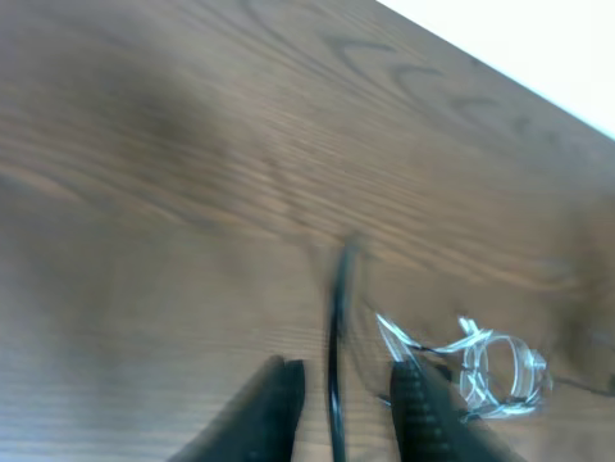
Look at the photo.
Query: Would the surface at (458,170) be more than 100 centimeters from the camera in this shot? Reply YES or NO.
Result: NO
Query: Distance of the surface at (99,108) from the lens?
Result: 34.8 centimeters
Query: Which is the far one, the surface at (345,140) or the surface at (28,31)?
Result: The surface at (345,140)
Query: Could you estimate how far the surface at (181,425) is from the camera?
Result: 31.7 centimeters
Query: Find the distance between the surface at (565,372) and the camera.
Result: 53.6 centimeters
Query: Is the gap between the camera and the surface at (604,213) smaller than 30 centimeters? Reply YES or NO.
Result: NO
